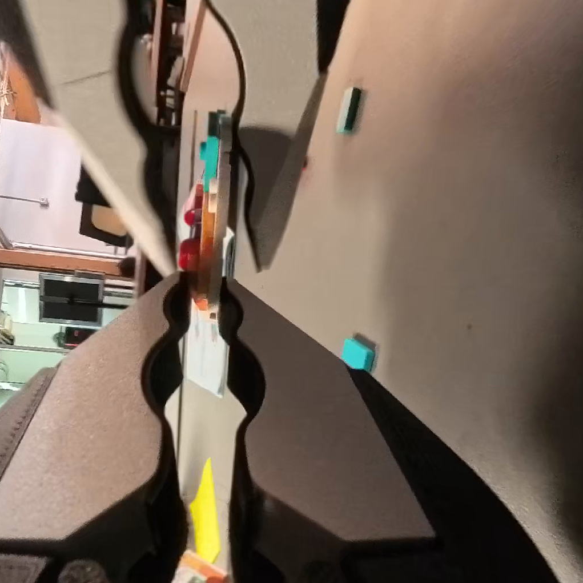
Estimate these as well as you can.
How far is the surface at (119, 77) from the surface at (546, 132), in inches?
4.0 in
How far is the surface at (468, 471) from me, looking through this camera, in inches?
3.1 in
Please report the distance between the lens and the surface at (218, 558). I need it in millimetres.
312 mm
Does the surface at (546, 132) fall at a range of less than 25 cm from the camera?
Yes
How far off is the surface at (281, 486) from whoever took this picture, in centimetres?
7.0 cm
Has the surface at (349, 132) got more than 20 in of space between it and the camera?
No
